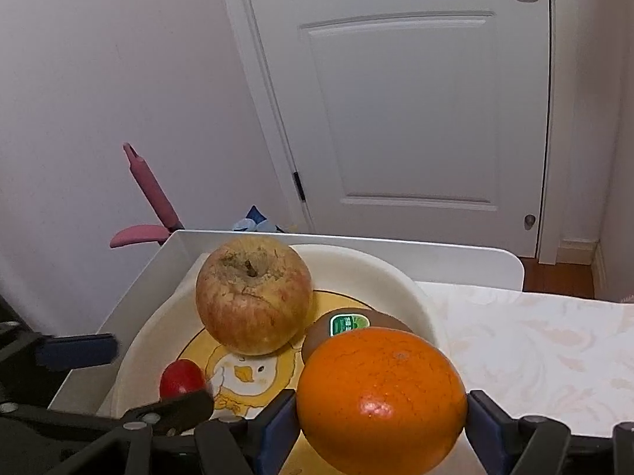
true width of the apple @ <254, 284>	0.069 meters
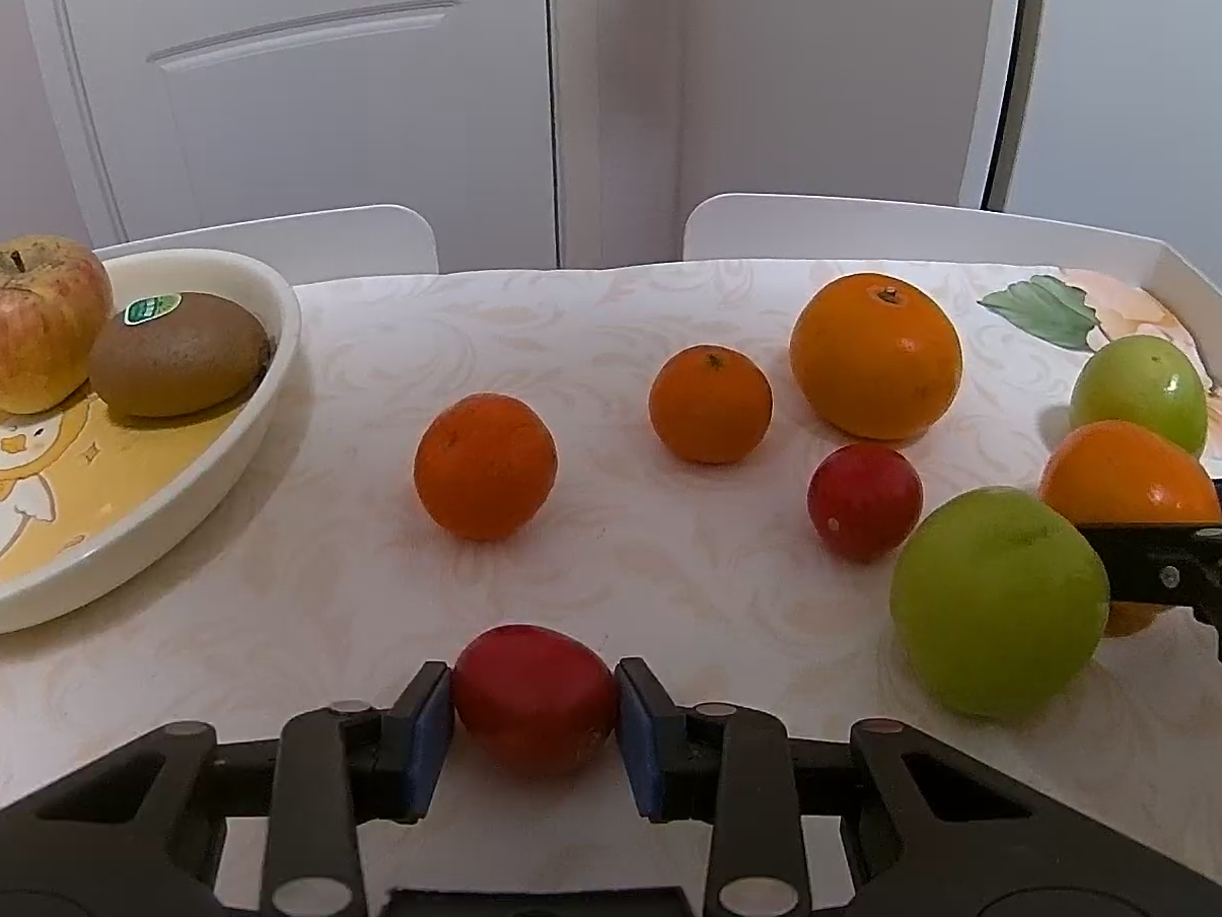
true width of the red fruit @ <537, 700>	0.033 meters
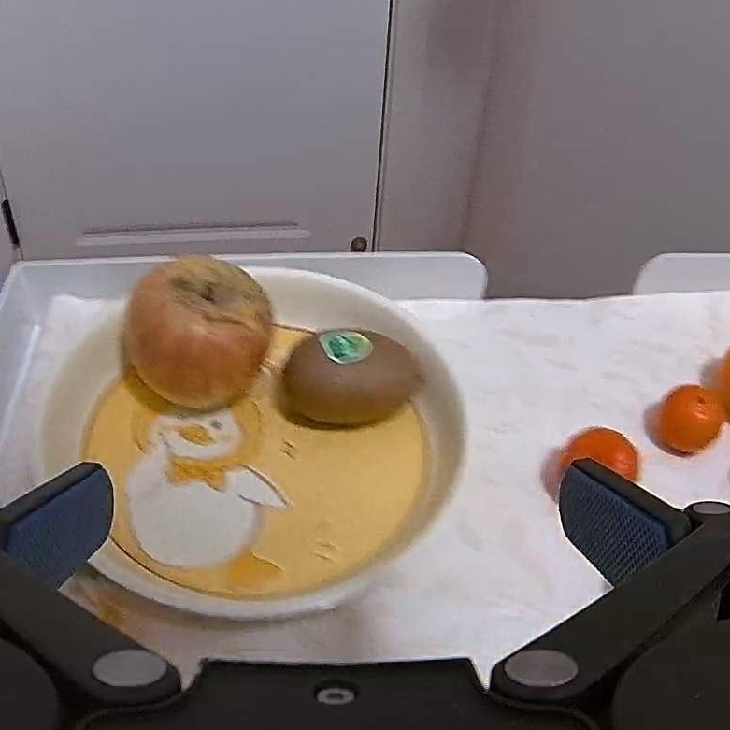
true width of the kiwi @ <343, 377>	0.044 meters
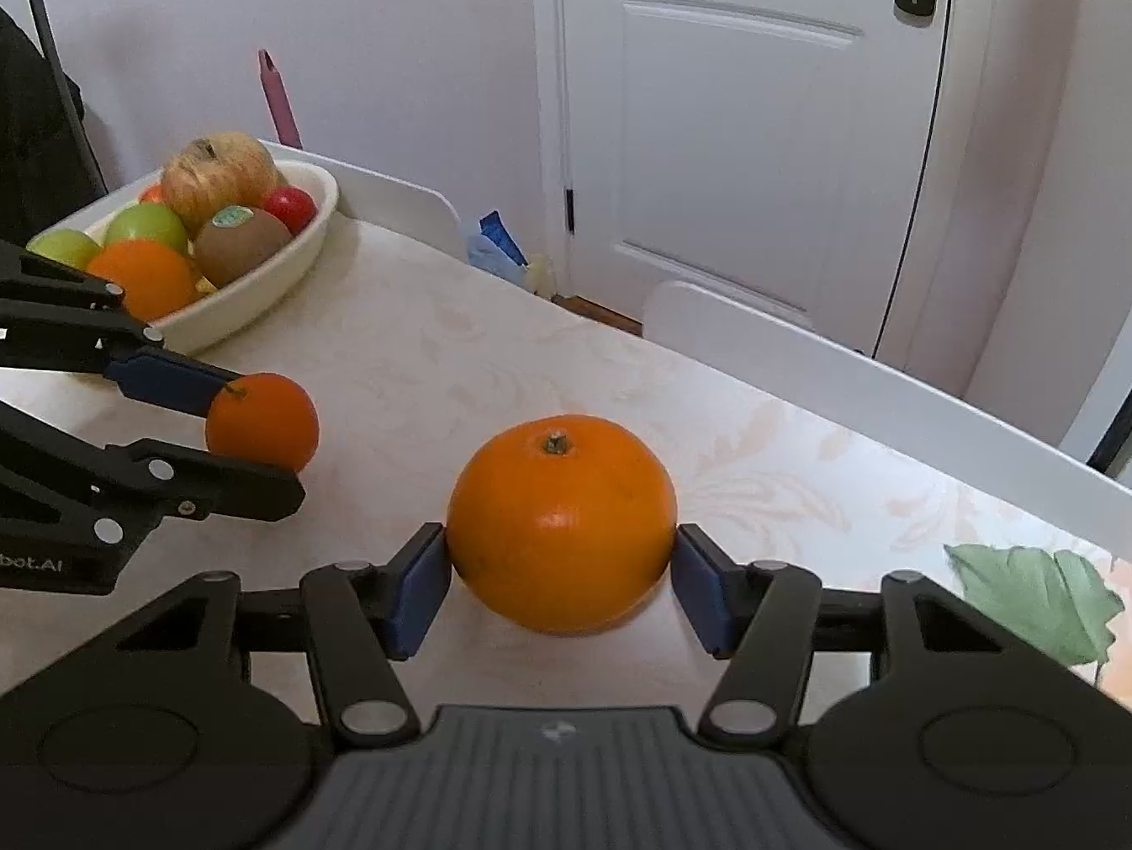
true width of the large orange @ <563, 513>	0.048 meters
